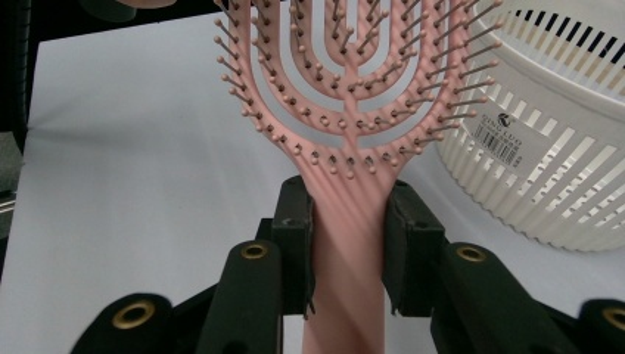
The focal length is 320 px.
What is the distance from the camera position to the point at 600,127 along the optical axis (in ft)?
0.433

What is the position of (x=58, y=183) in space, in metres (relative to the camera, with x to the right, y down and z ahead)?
(-0.185, 0.005, 0.232)

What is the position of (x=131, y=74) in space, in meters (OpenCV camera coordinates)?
(-0.183, -0.104, 0.324)

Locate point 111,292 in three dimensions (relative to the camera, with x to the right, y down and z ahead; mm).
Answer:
(-114, 66, 180)

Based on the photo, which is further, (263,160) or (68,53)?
(68,53)

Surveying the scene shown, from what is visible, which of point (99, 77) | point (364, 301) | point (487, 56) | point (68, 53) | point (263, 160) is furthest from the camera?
point (68, 53)

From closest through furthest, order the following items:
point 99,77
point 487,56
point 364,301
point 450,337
point 450,337, point 364,301, point 487,56, point 99,77

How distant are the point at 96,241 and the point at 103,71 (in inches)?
8.24

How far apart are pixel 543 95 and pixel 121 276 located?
240 mm

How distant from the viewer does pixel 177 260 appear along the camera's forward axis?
0.193 metres

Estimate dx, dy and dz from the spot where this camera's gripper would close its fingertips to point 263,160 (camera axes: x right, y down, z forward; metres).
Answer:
(-0.046, -0.019, 0.134)

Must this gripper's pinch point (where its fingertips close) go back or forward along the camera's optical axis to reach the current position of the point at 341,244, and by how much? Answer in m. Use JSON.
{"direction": "back", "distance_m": 0.028}

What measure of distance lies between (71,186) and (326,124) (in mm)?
234

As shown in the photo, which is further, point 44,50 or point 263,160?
point 44,50

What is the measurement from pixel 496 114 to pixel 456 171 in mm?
60

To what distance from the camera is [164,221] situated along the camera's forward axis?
0.211 meters

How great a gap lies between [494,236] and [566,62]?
0.543 ft

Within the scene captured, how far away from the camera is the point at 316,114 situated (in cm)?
7.9

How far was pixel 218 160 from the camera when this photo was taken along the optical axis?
24.7 cm

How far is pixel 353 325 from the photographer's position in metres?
0.086

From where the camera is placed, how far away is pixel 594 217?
165 mm

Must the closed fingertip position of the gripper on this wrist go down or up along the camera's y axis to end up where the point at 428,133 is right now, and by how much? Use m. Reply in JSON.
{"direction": "up", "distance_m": 0.017}

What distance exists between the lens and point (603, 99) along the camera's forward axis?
0.126 meters

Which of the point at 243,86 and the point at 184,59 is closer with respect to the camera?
the point at 243,86

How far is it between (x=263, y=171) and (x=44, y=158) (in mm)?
173

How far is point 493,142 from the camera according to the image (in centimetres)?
17.9

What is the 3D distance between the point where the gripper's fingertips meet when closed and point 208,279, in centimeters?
11.3
